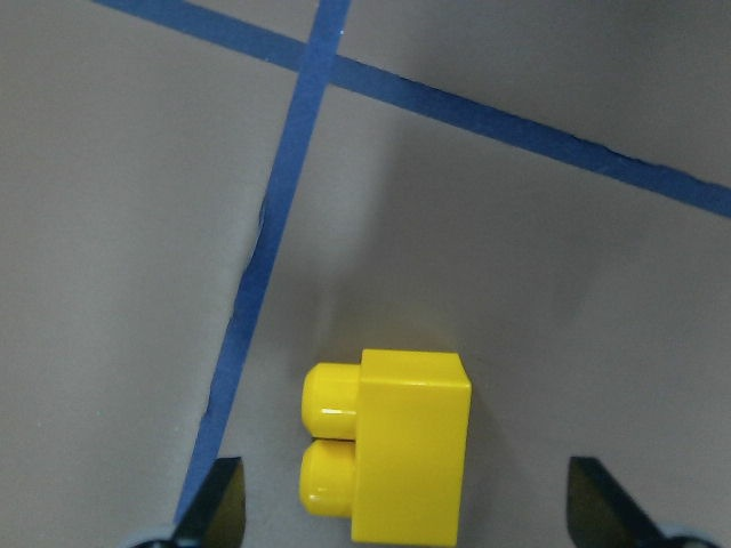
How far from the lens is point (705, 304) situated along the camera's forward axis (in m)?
0.20

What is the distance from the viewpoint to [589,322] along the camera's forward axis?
198mm

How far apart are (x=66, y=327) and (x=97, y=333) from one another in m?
0.01

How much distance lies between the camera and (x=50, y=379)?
204 millimetres

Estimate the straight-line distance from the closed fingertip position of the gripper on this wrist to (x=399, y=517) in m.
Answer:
0.02

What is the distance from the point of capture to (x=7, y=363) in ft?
0.67

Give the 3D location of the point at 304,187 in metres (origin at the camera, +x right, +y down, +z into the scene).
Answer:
(-0.024, -0.031, 0.189)

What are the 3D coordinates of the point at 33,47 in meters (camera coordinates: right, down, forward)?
(-0.116, -0.078, 0.181)

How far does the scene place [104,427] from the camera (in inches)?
8.16

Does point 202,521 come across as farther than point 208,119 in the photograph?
No

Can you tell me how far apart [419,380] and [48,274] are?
0.14 metres

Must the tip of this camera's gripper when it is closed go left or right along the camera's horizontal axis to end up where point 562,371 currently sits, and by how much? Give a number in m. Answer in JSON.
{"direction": "right", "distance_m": 0.061}

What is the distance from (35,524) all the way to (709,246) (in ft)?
0.94

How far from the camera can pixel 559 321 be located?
0.649 feet

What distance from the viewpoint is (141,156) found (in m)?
0.19

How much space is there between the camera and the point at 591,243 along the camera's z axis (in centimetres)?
19.2

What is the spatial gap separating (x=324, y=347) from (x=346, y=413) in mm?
32

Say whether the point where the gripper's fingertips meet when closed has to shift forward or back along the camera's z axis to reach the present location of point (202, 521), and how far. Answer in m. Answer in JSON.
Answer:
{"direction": "back", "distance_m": 0.047}

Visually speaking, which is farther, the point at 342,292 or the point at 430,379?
the point at 342,292

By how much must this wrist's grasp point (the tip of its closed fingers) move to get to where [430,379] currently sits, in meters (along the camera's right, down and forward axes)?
(0.007, -0.025, 0.007)

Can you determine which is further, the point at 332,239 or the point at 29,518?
the point at 29,518

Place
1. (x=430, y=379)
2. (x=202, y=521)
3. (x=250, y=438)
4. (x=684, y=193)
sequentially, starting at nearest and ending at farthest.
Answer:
(x=202, y=521) → (x=430, y=379) → (x=684, y=193) → (x=250, y=438)

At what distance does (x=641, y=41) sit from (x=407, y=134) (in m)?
0.08

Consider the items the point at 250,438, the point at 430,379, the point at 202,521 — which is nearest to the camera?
the point at 202,521

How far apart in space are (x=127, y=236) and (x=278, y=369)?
0.243 ft

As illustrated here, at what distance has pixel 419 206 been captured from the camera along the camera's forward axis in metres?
0.19

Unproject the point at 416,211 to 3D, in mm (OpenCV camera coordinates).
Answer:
(16, -22, 190)
